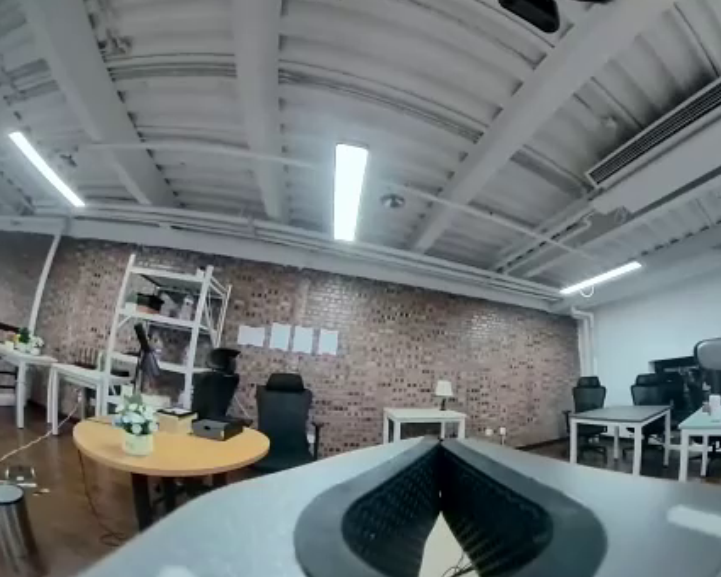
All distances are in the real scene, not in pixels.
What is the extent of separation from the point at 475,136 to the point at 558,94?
78.6 centimetres

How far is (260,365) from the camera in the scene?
282.7 centimetres

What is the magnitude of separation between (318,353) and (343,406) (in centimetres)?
67.2

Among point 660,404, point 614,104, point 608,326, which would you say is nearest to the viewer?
point 614,104

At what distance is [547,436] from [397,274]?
3.49m

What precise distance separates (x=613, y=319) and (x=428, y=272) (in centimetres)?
327.1

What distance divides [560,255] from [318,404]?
3398 mm

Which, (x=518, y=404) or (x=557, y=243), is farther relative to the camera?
(x=518, y=404)

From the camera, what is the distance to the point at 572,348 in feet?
11.10

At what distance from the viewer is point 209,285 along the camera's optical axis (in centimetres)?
259.8

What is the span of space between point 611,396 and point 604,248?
244.9 centimetres

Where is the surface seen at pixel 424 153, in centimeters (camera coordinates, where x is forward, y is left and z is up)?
(201.7, -49.8, 117.0)

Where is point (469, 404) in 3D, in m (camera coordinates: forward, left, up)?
(2.944, -1.388, -1.566)

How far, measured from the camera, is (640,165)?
3.487 feet

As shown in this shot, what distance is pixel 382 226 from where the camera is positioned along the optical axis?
10.356 feet

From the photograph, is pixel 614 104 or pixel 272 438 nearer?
pixel 614 104

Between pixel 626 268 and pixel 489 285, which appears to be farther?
pixel 489 285

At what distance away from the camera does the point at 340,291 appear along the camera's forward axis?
320.6cm

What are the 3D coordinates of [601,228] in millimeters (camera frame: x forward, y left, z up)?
(1875, -2458, 719)

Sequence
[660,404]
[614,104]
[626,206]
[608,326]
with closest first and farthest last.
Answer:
[614,104], [626,206], [660,404], [608,326]

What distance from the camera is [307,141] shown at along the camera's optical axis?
2124mm

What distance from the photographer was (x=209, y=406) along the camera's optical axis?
1.67 m

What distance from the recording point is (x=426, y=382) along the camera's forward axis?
9.785 ft
